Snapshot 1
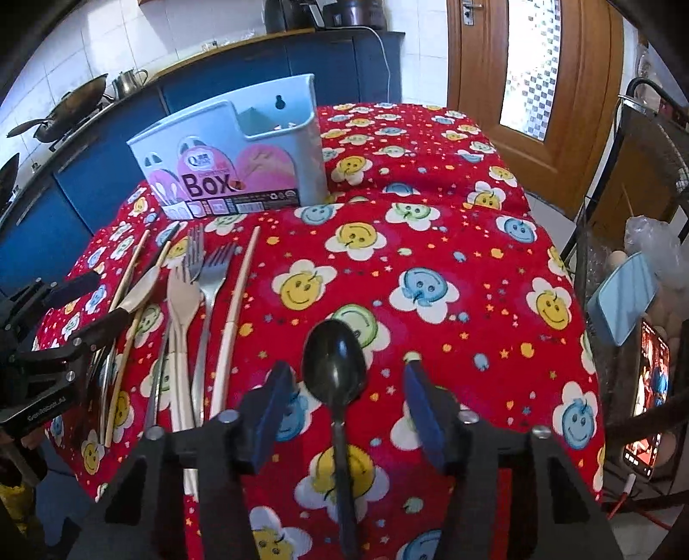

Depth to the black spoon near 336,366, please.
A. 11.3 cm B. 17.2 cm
A. 11.3 cm

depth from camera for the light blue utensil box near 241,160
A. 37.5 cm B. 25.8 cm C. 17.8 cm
C. 17.8 cm

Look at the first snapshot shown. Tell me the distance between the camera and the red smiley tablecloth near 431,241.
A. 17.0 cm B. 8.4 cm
A. 17.0 cm

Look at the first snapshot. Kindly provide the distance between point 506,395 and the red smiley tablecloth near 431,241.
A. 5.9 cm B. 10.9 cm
B. 10.9 cm

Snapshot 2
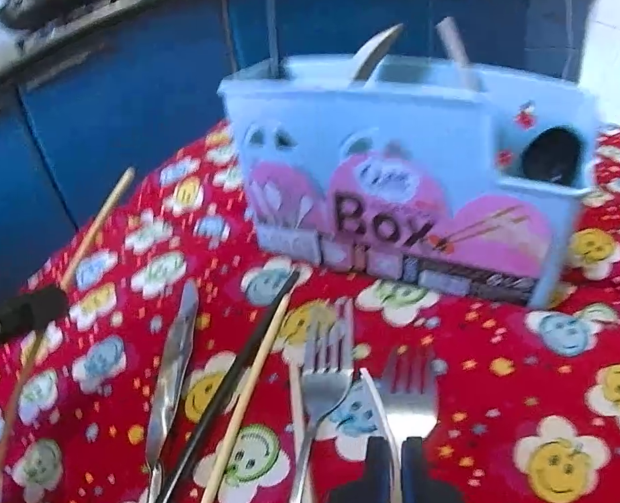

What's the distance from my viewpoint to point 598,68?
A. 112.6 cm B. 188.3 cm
A. 112.6 cm

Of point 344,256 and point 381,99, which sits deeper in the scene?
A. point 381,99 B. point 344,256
B. point 344,256

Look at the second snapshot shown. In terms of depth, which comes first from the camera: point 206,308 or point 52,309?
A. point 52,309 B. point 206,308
A. point 52,309

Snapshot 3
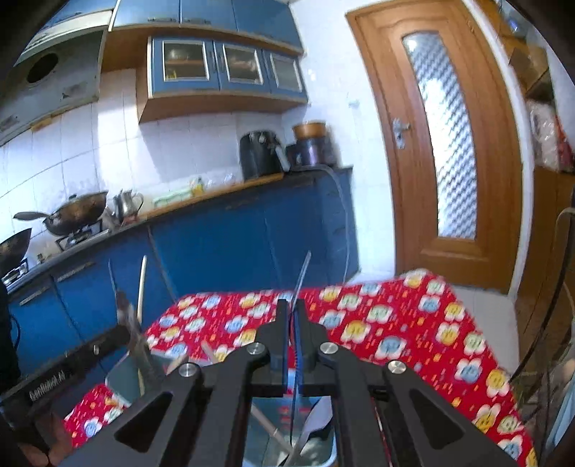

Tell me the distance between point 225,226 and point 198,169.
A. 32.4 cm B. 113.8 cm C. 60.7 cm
C. 60.7 cm

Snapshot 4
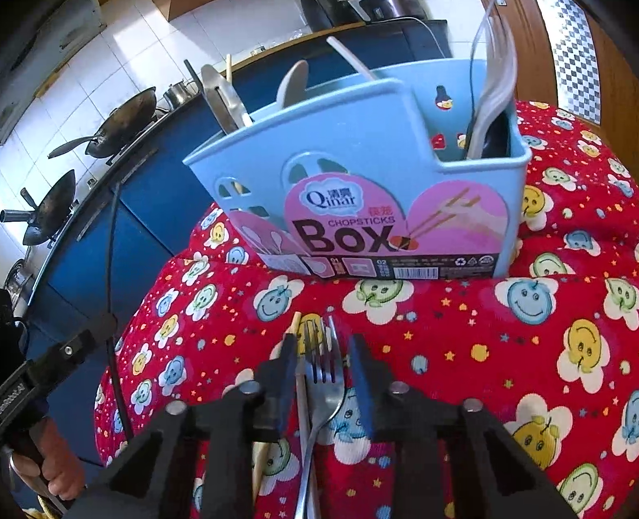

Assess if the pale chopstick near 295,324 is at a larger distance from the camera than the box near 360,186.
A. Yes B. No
A. Yes

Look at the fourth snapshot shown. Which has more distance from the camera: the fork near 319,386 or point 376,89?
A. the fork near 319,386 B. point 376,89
A. the fork near 319,386

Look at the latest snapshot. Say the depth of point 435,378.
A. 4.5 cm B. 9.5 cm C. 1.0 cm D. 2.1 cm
B. 9.5 cm

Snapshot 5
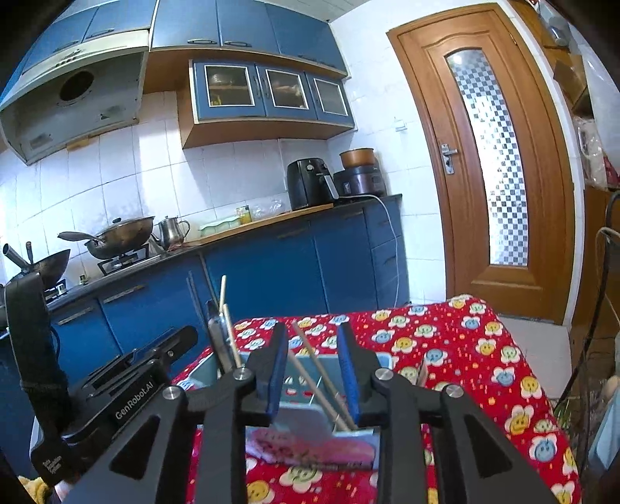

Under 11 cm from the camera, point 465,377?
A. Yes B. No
B. No

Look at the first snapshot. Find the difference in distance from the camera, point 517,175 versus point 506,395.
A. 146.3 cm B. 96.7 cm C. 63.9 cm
B. 96.7 cm

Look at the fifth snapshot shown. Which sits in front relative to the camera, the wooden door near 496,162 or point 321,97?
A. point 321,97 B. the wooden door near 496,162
B. the wooden door near 496,162

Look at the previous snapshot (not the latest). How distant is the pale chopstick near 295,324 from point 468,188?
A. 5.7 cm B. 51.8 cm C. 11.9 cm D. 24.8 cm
C. 11.9 cm

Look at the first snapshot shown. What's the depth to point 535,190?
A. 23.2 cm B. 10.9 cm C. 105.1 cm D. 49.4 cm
C. 105.1 cm

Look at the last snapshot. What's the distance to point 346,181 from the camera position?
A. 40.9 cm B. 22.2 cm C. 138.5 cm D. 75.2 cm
C. 138.5 cm

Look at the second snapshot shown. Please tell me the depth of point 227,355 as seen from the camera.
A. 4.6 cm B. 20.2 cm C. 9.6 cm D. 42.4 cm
B. 20.2 cm

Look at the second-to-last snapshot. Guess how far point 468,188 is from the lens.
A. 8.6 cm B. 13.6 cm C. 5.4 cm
A. 8.6 cm

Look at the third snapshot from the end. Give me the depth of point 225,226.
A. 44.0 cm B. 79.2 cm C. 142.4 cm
B. 79.2 cm

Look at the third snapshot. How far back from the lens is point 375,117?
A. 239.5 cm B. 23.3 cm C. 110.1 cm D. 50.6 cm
C. 110.1 cm

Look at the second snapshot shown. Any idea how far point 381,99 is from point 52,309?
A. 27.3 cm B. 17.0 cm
B. 17.0 cm

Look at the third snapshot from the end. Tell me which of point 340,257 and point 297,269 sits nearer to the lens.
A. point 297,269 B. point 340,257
A. point 297,269

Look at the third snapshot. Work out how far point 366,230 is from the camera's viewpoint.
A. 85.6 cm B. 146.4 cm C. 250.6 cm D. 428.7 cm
B. 146.4 cm

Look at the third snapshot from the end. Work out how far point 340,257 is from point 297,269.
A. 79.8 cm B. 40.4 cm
B. 40.4 cm

